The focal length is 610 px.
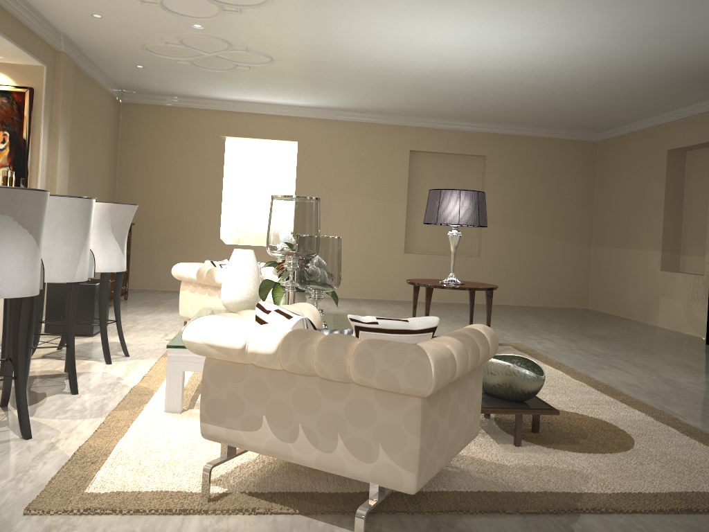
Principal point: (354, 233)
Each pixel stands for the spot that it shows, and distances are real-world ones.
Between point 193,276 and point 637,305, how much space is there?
5305 millimetres

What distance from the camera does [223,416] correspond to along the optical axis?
6.25ft

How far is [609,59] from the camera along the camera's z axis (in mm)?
4986

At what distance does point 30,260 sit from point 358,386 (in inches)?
56.1

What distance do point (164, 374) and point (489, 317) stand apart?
2.25m

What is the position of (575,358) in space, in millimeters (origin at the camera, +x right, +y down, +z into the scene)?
(1644, 931, 4558)

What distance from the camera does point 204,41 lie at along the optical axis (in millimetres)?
5152

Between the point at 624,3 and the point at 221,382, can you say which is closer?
the point at 221,382

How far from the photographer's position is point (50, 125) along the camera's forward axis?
5.24 metres

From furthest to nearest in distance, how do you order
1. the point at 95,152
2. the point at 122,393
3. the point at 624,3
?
the point at 95,152
the point at 624,3
the point at 122,393

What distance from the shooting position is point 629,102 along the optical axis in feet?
21.0

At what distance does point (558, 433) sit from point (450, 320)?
3600mm

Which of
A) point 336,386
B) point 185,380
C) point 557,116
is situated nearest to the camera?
point 336,386

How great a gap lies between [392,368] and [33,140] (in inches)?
179

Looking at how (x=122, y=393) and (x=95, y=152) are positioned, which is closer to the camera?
(x=122, y=393)

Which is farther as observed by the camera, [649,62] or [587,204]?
[587,204]

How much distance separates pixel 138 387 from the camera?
301cm

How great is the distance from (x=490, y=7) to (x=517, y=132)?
4.22 m

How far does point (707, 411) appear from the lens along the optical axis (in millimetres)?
3245

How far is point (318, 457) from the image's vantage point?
1.75 m

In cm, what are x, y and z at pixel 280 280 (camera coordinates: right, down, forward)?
(-45, 29, 376)

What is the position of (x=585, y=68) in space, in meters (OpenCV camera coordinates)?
(2.00, -1.42, 5.30)

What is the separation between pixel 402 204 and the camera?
7.90 m
